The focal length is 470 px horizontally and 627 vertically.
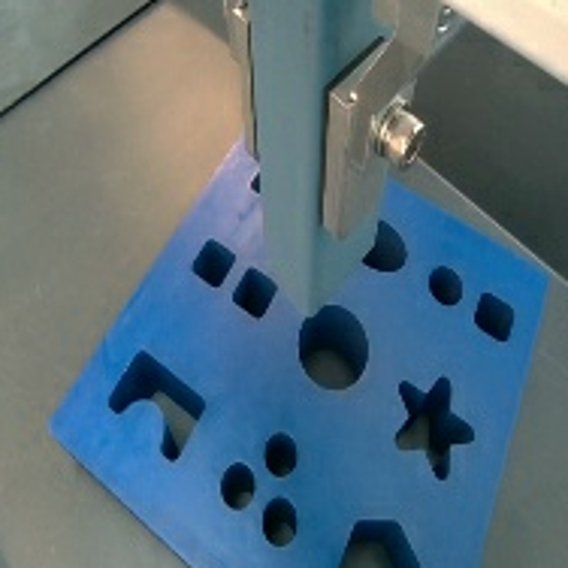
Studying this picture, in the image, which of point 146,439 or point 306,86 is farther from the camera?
point 146,439

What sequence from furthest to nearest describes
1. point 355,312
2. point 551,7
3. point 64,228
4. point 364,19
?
point 64,228 > point 355,312 > point 364,19 > point 551,7

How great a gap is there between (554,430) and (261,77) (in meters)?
0.296

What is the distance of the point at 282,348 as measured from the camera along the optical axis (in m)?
0.287

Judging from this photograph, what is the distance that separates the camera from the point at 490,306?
0.310 m

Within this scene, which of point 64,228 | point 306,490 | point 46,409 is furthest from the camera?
point 64,228

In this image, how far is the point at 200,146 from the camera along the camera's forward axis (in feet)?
1.361

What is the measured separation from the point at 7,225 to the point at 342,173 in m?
0.351

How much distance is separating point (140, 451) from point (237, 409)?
0.056 meters

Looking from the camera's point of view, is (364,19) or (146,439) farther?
(146,439)

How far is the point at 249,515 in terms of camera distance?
251 millimetres

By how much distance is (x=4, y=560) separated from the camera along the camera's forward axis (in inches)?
11.31

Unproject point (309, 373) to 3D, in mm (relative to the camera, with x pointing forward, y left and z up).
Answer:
(332, -18, -47)

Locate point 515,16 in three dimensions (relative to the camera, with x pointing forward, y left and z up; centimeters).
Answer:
(6.4, -3.2, 2.8)

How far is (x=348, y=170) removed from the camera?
5.00 inches

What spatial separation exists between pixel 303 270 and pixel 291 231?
12 millimetres

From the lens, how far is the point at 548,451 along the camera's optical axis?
315mm

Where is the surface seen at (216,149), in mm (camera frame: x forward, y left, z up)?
(414, 60, 89)

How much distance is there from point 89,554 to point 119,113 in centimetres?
28.1

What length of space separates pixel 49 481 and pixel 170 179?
0.196 meters

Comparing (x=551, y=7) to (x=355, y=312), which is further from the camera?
(x=355, y=312)

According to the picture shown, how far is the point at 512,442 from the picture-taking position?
318 mm

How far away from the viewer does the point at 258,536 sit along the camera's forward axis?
246 millimetres
